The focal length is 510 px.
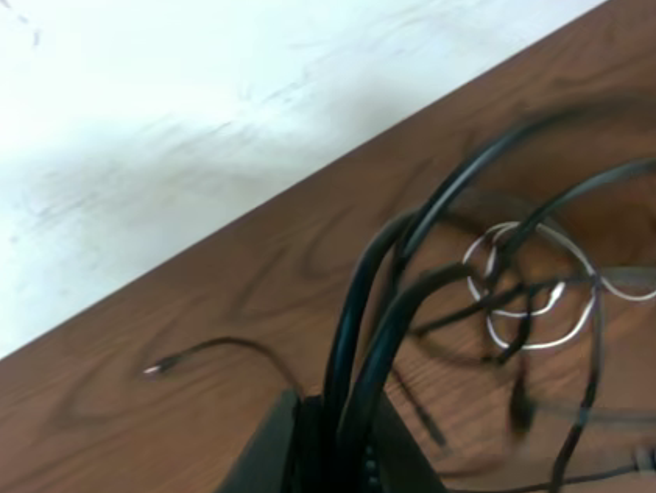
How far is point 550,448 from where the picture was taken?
448 millimetres

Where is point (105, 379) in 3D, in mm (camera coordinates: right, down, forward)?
(-231, 138, 526)

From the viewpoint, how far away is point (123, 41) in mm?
371

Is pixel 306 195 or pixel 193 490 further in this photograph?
pixel 306 195

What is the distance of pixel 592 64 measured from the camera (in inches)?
25.88

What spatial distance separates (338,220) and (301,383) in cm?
18.9

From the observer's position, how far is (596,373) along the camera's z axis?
47.4cm

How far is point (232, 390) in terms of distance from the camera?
506 millimetres

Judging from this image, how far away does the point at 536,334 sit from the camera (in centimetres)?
49.8

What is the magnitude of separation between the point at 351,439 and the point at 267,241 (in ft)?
1.683

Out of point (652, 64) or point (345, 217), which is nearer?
point (345, 217)

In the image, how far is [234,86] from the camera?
460 mm

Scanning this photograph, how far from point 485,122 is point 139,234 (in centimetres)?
43.2

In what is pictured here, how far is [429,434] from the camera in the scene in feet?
1.527

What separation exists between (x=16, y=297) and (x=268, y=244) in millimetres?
259

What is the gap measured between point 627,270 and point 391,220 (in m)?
0.250

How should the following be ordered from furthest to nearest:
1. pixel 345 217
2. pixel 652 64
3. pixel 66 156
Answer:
pixel 652 64 > pixel 345 217 > pixel 66 156

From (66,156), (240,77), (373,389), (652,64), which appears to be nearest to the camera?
(373,389)

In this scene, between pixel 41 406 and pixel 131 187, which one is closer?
pixel 131 187

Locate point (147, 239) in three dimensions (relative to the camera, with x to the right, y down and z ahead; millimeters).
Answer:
(-194, -8, 544)

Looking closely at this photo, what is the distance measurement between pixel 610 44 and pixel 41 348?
801mm

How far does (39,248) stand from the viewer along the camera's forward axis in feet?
1.546

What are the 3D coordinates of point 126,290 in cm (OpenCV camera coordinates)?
(-22.7, 5.0, 57.4)
